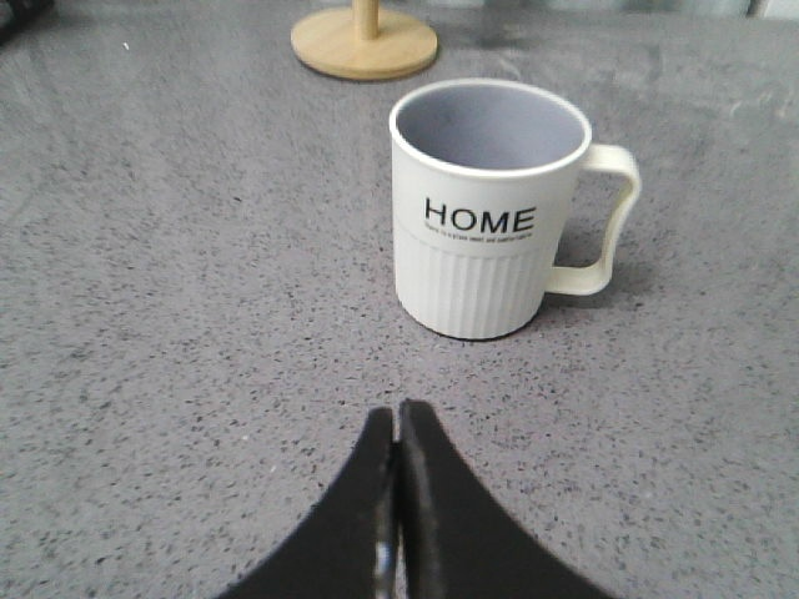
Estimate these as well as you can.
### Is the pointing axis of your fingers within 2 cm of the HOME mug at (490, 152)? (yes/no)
no

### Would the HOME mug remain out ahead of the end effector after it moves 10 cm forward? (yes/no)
yes

